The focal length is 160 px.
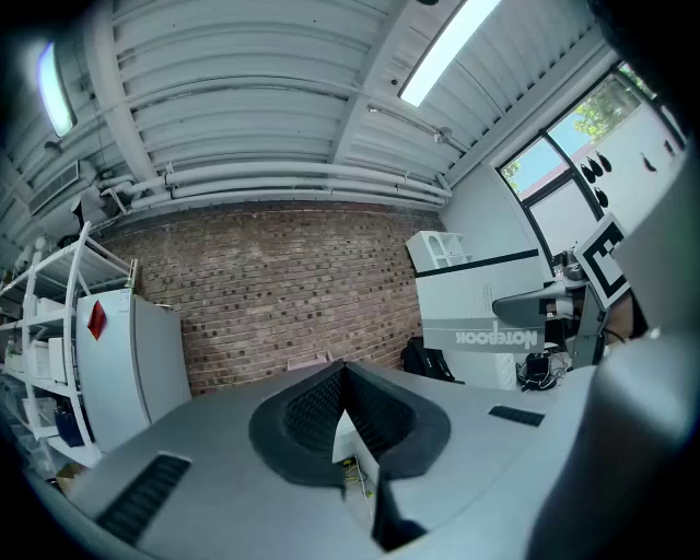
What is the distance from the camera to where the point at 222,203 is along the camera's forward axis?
4.291ft

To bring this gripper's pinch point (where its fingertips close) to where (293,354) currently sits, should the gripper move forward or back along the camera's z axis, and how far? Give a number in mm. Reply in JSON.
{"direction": "forward", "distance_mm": 1050}

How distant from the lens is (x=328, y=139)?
1.364 metres

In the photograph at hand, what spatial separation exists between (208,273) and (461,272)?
5.135ft

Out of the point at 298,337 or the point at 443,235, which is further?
the point at 443,235

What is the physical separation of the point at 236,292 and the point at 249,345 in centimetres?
41.7

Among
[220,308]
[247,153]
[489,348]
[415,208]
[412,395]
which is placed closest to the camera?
[412,395]

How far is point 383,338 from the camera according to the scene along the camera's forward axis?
1.460 meters

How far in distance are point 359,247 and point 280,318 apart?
40.18 inches

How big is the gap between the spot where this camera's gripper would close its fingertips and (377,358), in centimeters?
144.7

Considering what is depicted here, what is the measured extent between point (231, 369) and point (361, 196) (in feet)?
6.811

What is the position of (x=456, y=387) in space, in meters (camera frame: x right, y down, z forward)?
(0.055, 0.054, 0.065)

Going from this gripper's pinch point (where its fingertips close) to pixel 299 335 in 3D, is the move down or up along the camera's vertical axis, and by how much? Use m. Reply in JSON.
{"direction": "down", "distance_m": 0.377}

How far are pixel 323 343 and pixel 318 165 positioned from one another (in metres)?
1.528

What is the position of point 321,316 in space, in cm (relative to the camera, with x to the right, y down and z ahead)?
(-21.9, 30.2, 133.0)

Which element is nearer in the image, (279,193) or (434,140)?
(279,193)

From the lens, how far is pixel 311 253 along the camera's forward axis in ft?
4.850

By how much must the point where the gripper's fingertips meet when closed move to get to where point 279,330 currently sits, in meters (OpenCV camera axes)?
(-0.529, 0.336, 1.071)

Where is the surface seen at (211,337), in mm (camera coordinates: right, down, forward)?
(-1004, 424, 980)

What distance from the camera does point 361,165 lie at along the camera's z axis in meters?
1.711

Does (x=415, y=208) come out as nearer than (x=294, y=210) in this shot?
No

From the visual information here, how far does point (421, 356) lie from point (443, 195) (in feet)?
7.162

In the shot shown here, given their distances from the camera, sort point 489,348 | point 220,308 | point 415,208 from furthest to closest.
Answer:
point 415,208, point 220,308, point 489,348

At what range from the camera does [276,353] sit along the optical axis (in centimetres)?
111.8

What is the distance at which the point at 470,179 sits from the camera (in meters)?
1.879

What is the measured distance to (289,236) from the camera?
1452 millimetres

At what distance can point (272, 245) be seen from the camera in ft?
4.500
